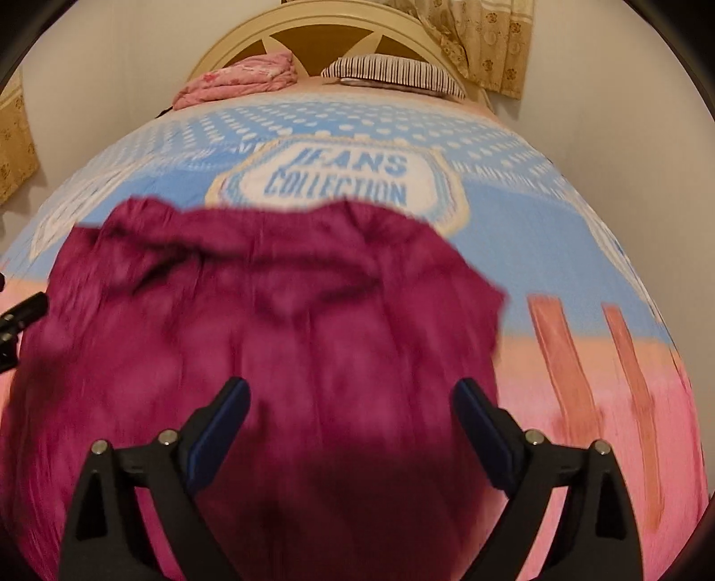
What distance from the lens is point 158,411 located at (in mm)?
112

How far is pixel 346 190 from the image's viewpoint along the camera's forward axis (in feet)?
1.014

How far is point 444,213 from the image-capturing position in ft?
0.953

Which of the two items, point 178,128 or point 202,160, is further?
point 178,128

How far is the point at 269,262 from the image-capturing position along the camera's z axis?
0.176 meters

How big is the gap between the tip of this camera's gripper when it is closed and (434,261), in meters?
0.112

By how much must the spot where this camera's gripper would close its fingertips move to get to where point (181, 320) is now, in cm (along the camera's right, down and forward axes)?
(-10.9, -2.8, 2.3)

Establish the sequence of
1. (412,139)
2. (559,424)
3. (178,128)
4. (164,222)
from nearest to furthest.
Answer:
(559,424) < (164,222) < (412,139) < (178,128)

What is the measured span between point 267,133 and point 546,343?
0.558 m

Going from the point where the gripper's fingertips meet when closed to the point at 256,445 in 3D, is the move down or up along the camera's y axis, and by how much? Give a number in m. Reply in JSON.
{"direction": "down", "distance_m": 0.031}

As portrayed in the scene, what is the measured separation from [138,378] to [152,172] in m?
0.446

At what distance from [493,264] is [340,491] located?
0.236m

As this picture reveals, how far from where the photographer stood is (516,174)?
40.4 cm

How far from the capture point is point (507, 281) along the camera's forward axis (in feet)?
0.754

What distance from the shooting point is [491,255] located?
251 millimetres

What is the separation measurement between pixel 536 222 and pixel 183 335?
0.410 meters

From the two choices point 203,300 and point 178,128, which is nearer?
point 203,300

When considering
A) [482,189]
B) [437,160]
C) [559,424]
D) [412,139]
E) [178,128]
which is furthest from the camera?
[178,128]

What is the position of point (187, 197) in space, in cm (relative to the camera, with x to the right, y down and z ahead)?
(-21.4, -14.4, 29.7)

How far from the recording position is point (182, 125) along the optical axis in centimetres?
59.0

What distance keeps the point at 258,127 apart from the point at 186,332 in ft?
1.752

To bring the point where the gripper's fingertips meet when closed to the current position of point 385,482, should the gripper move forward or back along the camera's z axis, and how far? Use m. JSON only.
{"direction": "back", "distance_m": 0.021}

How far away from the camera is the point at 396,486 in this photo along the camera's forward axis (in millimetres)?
107

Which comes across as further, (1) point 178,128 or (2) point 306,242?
(1) point 178,128

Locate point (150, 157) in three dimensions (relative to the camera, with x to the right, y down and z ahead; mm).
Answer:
(-441, -329, 420)

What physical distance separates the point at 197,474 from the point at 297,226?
17.0 centimetres

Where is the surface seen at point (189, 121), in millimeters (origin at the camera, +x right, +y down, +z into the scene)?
(-501, -578, 604)
